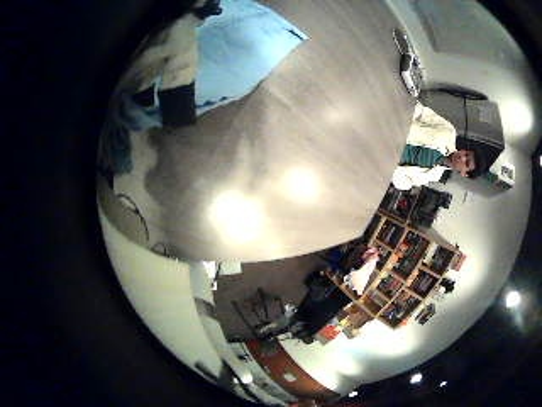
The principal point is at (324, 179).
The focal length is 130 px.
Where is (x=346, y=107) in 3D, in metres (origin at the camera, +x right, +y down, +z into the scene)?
(0.048, -0.160, 0.260)

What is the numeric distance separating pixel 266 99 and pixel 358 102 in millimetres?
217

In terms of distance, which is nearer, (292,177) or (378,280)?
(292,177)

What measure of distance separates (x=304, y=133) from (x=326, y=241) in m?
0.31

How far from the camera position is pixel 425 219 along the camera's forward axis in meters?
1.34

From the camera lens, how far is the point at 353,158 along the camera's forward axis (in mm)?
324

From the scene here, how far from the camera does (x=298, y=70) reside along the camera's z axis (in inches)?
6.74

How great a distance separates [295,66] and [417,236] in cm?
213.4

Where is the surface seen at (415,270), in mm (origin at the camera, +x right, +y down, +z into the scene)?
(1194, 1199, 1201)

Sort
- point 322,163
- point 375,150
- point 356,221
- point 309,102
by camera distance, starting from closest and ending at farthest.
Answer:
point 309,102, point 322,163, point 375,150, point 356,221

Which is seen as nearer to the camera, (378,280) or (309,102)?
(309,102)

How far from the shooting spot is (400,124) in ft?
1.53

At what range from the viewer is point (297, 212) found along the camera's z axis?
26.1 centimetres

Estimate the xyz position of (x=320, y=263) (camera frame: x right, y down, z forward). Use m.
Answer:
(-0.064, 1.353, 1.807)

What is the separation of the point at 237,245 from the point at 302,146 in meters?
0.22

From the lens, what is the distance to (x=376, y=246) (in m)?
1.75

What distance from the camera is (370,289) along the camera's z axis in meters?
1.46

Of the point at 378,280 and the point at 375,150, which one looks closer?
the point at 375,150

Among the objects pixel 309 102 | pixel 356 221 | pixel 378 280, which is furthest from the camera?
pixel 378 280

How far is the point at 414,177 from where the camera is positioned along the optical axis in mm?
836

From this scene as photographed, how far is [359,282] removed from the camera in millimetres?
1024

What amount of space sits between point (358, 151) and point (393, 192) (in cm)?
188.4

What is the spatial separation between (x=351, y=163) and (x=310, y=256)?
5.610 ft
